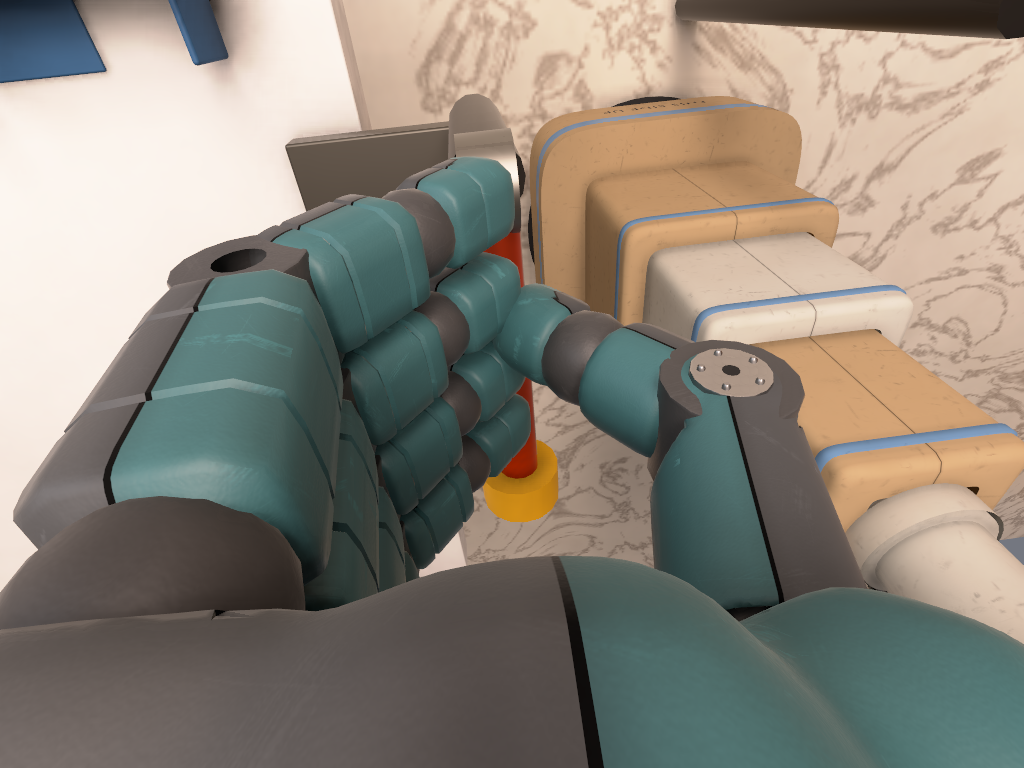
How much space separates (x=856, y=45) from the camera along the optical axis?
3.396 ft

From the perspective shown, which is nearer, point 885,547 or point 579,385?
point 579,385

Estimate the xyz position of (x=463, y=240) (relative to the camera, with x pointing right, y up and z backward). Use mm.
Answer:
(-12, 36, -128)

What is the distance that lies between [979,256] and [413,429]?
1814 mm

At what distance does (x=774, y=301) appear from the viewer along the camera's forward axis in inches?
23.62

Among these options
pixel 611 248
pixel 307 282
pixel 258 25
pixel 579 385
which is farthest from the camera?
pixel 611 248

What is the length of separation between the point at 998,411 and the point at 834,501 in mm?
1889

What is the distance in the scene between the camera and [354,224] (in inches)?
4.04

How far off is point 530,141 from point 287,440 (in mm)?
1152

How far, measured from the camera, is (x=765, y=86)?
1064mm

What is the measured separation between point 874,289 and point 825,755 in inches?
28.41

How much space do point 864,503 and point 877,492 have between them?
1.5 centimetres

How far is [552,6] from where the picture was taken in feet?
3.108

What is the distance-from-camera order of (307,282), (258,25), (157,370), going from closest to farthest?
(157,370)
(307,282)
(258,25)

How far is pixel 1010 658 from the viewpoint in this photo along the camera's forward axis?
0.043 metres

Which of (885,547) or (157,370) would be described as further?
(885,547)

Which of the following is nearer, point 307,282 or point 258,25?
point 307,282

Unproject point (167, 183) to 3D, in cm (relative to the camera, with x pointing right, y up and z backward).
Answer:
(-25.1, 14.6, -36.8)

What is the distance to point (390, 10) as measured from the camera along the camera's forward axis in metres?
0.928

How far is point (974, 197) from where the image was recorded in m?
1.261

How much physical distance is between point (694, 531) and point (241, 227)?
0.413 metres

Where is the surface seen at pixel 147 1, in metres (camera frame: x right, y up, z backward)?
(-0.221, 0.232, -0.307)

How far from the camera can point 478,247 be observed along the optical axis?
0.134 m
